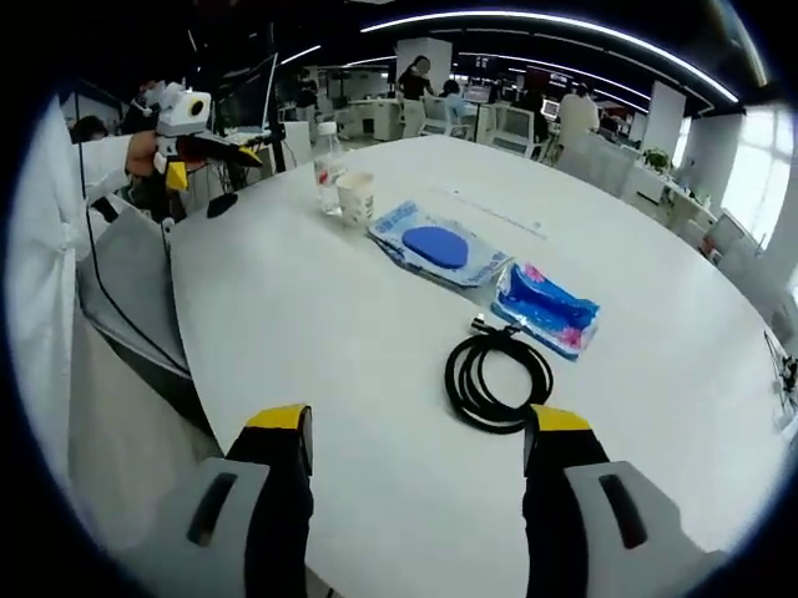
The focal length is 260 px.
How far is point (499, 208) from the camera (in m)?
0.524
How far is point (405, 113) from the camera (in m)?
3.089
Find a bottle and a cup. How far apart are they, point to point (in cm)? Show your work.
Bottle: pixel (328, 152), depth: about 39.3 cm
Cup: pixel (355, 196), depth: about 39.2 cm
Difference in the image plane: about 10.5 cm
Depth difference = 39.3 - 39.2 = 0.1 cm
Total distance = sqrt(difference in the image plane^2 + depth difference^2) = sqrt(10.5^2 + 0.1^2) = 10.5 cm
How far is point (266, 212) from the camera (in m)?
0.503
